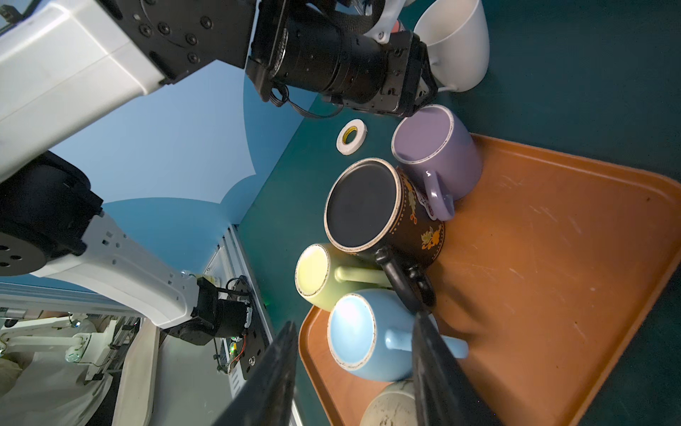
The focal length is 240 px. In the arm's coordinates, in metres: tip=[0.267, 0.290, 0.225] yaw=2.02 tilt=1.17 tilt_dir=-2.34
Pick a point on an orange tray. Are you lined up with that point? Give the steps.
Orange tray: at (554, 267)
Where the gripper would land if it went straight down: (471, 353)
Gap right in the image ~ 0.083 m
Gap up in the image ~ 0.063 m
Image right, in the arm's axes = (cos(yaw), sin(yaw)) = (cos(2.02), sin(2.02)) = (-0.434, 0.901)
Image up, in the arm's axes = (-sin(yaw), cos(yaw)) = (-0.901, -0.434)
Move = gap right * image right + gap up * image up = 0.083 * (-0.434, 0.901) + 0.063 * (-0.901, -0.434) = (-0.093, 0.047) m
Target = tip + move = (0.267, 0.290) + (-0.093, 0.047) = (0.174, 0.337) m
Length of the move = sqrt((-0.093)**2 + 0.047**2) = 0.104 m
Lined up (within 0.02 m)? 0.104 >= 0.02, so no
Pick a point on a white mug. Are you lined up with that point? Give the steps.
White mug: at (466, 39)
Where the gripper would land if it went straight down: (471, 353)
Gap right in the image ~ 0.093 m, ignoring height (the point only appears left of the landing spot because of the viewpoint)
Gap up in the image ~ 0.298 m
Image right, in the arm's axes = (cos(yaw), sin(yaw)) = (cos(2.02), sin(2.02)) = (-0.434, 0.901)
Image up, in the arm's axes = (-sin(yaw), cos(yaw)) = (-0.901, -0.434)
Move = gap right * image right + gap up * image up = 0.093 * (-0.434, 0.901) + 0.298 * (-0.901, -0.434) = (-0.309, -0.046) m
Target = tip + move = (0.267, 0.290) + (-0.309, -0.046) = (-0.042, 0.244) m
Length of the move = sqrt((-0.309)**2 + (-0.046)**2) = 0.312 m
Lined up (within 0.02 m)? 0.312 >= 0.02, so no
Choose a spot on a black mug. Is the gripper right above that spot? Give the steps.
Black mug: at (381, 224)
Where the gripper would land if it went straight down: (471, 353)
Gap right in the image ~ -0.032 m
Gap up in the image ~ 0.097 m
Image right, in the arm's axes = (cos(yaw), sin(yaw)) = (cos(2.02), sin(2.02)) = (-0.434, 0.901)
Image up, in the arm's axes = (-sin(yaw), cos(yaw)) = (-0.901, -0.434)
Move = gap right * image right + gap up * image up = -0.032 * (-0.434, 0.901) + 0.097 * (-0.901, -0.434) = (-0.074, -0.071) m
Target = tip + move = (0.267, 0.290) + (-0.074, -0.071) = (0.193, 0.219) m
Length of the move = sqrt((-0.074)**2 + (-0.071)**2) = 0.103 m
Lined up (within 0.02 m)? 0.103 >= 0.02, so no
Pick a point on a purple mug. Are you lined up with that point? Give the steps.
Purple mug: at (436, 153)
Where the gripper would land if it went straight down: (471, 353)
Gap right in the image ~ 0.027 m, ignoring height (the point only appears left of the landing spot because of the viewpoint)
Gap up in the image ~ 0.165 m
Image right, in the arm's axes = (cos(yaw), sin(yaw)) = (cos(2.02), sin(2.02)) = (-0.434, 0.901)
Image up, in the arm's axes = (-sin(yaw), cos(yaw)) = (-0.901, -0.434)
Move = gap right * image right + gap up * image up = 0.027 * (-0.434, 0.901) + 0.165 * (-0.901, -0.434) = (-0.160, -0.047) m
Target = tip + move = (0.267, 0.290) + (-0.160, -0.047) = (0.107, 0.243) m
Length of the move = sqrt((-0.160)**2 + (-0.047)**2) = 0.167 m
Lined up (within 0.02 m)? 0.167 >= 0.02, so no
